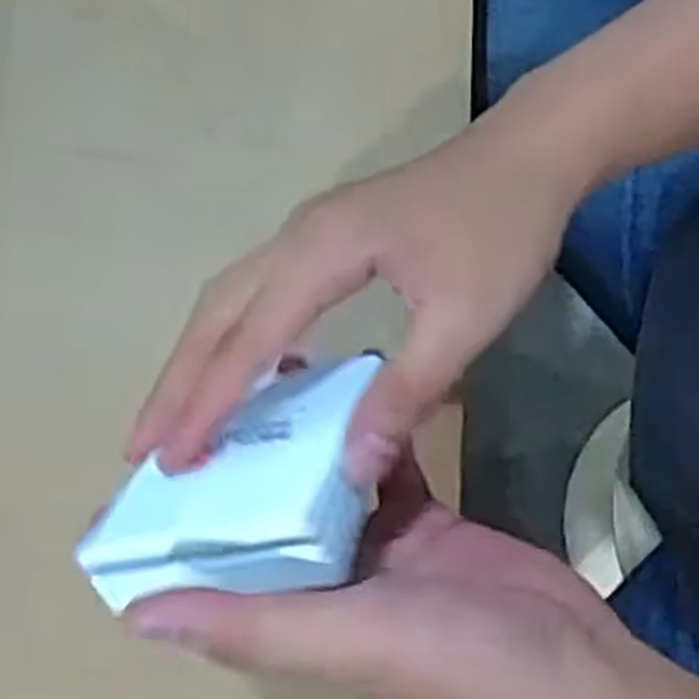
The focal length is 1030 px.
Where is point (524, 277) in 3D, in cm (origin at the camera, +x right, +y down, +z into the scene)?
(5.9, -2.4, 34.2)

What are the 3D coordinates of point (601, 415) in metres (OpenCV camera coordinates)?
(0.305, 0.078, 1.231)

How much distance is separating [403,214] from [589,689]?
0.156m

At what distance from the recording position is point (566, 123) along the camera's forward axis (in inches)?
13.73

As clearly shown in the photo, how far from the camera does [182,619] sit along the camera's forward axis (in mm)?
291

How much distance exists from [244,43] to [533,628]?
1.291 ft

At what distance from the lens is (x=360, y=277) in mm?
340

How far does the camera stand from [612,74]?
0.347 meters

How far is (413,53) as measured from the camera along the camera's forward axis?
1.863ft

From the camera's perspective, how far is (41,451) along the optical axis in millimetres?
619

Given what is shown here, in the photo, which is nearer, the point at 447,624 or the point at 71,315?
the point at 447,624

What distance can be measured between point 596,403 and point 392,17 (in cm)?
75.3

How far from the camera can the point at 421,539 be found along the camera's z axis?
360 millimetres

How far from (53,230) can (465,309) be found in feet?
1.118

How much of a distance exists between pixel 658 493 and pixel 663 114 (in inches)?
6.01

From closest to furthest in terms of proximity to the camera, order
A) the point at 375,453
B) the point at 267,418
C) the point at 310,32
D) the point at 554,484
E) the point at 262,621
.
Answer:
the point at 262,621, the point at 375,453, the point at 267,418, the point at 310,32, the point at 554,484

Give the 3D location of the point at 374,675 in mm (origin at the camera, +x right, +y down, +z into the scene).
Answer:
(7, 87, 284)

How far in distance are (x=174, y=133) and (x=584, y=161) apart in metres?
0.296

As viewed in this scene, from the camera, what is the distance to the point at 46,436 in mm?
620

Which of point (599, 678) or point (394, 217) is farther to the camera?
point (394, 217)

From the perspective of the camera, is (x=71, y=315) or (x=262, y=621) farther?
(x=71, y=315)

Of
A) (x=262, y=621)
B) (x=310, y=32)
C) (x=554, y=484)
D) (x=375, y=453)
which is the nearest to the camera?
(x=262, y=621)

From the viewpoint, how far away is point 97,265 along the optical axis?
1.983 ft
